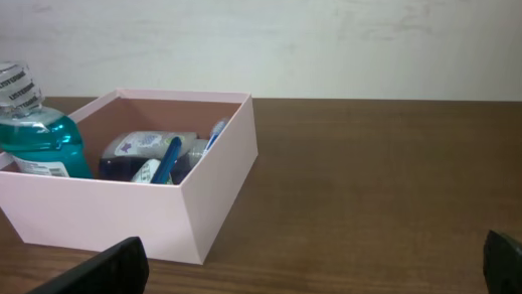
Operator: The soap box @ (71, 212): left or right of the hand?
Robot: left
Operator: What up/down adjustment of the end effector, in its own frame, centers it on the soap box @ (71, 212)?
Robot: 11.0 cm down
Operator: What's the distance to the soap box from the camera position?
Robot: 28.5 cm
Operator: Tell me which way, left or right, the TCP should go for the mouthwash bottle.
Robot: left
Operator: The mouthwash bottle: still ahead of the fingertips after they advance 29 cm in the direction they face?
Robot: nope
